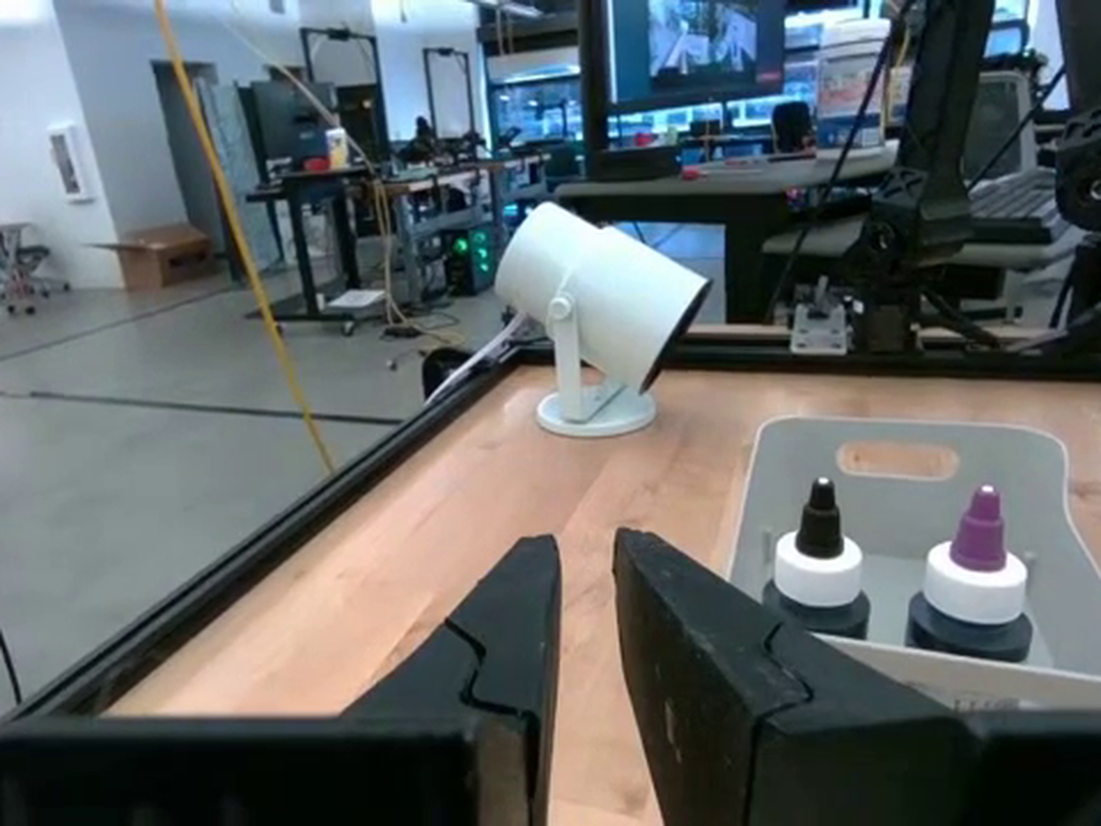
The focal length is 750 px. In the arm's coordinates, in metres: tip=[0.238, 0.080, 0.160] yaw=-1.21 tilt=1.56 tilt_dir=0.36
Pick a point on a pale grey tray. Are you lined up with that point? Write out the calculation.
Pale grey tray: pixel (1056, 492)
Spot straight below the gripper: below the image
Gap right in the image ~ 0.235 m
Gap up in the image ~ 0.211 m
Image right, in the arm's axes = (cos(yaw), sin(yaw)) = (cos(-1.21), sin(-1.21)) = (0.353, -0.936)
Image up, in the arm's axes = (-sin(yaw), cos(yaw)) = (0.936, 0.353)
Move = gap right * image right + gap up * image up = 0.235 * (0.353, -0.936) + 0.211 * (0.936, 0.353) = (0.280, -0.145) m
Target = tip + move = (0.238, 0.080) + (0.280, -0.145) = (0.518, -0.065) m
Distance to move = sqrt(0.280**2 + (-0.145)**2) = 0.315 m
Lined up (within 0.02 m)? 0.315 >= 0.02, so no
